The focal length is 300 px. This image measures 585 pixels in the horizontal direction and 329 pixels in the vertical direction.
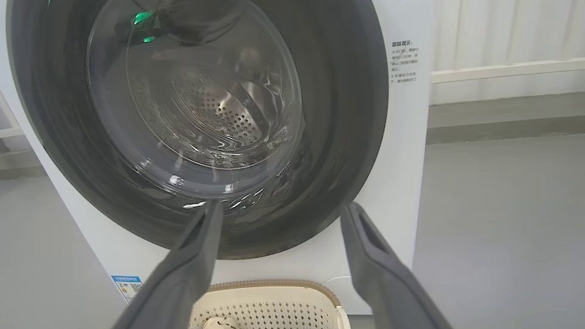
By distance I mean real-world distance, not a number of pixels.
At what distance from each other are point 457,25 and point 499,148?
19.08 inches

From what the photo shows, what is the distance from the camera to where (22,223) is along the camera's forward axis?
3.482 feet

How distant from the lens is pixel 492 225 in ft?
2.562

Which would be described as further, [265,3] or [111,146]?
[111,146]

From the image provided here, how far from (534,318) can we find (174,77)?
0.742 metres

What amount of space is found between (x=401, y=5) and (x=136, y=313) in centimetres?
36.6

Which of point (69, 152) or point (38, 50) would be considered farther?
point (69, 152)

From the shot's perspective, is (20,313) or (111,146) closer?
(111,146)

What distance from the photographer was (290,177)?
0.412 metres

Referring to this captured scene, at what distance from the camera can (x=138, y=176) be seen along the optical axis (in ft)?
1.482

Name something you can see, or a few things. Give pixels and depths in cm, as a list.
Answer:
- basket [272, 290]: 51.9 cm

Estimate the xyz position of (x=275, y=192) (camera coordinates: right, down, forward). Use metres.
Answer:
(-0.025, 0.040, 0.421)

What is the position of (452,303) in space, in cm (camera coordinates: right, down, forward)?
(31.7, 27.6, 59.4)

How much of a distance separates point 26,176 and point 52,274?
986mm

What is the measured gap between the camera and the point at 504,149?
3.654ft

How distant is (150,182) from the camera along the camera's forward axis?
1.503 ft

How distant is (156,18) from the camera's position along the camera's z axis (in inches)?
14.44

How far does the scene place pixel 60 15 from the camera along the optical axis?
0.341m
